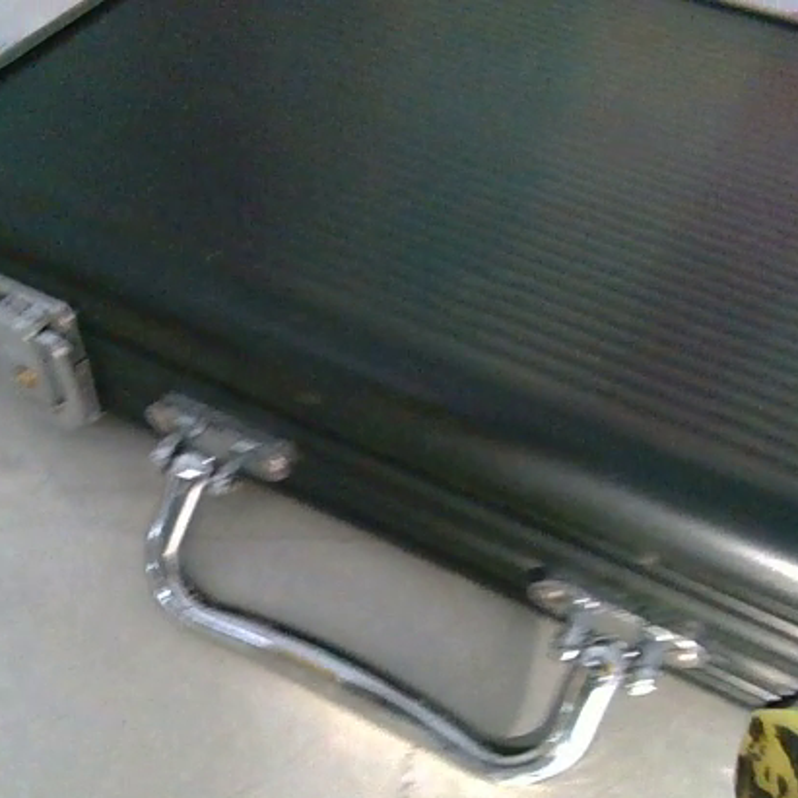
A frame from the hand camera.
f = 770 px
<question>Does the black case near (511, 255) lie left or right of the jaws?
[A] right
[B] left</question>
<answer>[A]</answer>
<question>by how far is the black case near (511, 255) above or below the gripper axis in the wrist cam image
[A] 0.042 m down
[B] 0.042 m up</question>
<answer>[B]</answer>
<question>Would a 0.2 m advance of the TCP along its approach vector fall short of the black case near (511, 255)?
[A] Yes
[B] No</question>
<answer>[B]</answer>
